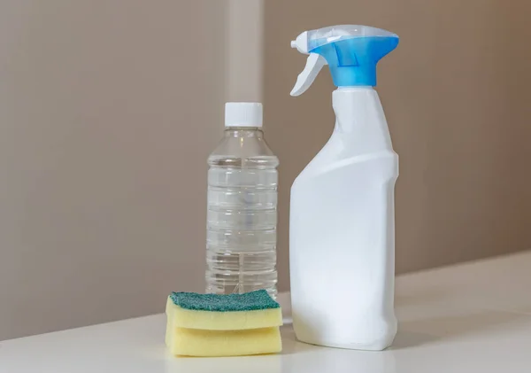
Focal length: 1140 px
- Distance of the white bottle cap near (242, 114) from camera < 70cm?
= no
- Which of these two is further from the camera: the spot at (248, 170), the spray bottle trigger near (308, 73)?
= spot at (248, 170)
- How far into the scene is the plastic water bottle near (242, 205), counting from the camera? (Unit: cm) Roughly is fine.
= 111
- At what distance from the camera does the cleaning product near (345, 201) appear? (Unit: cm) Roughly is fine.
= 93
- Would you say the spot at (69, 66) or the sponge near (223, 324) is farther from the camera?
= spot at (69, 66)
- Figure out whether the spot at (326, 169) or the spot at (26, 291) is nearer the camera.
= spot at (326, 169)
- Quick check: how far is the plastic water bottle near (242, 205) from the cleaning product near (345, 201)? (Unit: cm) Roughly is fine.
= 20
